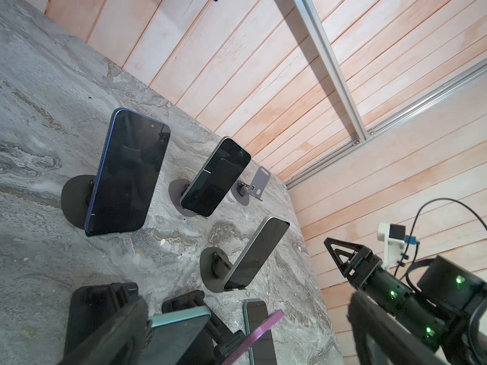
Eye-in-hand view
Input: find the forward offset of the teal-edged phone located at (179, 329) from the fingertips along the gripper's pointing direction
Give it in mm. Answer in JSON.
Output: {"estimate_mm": 35}
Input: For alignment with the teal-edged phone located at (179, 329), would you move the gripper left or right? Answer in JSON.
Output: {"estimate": "left"}
